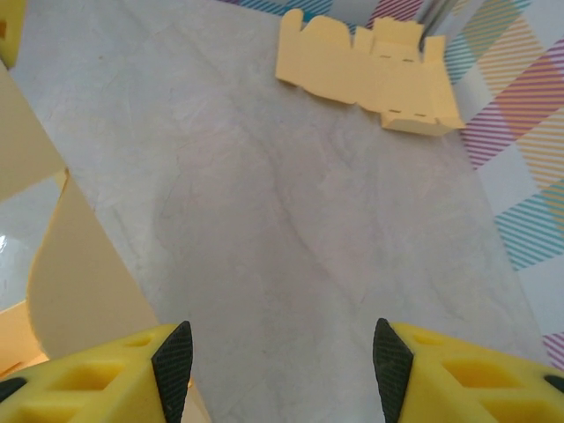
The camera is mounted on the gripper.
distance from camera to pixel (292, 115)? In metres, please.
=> 0.509 m
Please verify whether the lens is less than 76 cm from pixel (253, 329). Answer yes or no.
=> Yes
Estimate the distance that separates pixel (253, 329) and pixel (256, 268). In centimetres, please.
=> 6.5 cm
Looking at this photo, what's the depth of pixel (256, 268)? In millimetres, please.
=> 380 mm
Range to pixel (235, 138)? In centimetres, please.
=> 45.8 cm
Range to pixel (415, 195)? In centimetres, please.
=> 50.4 cm
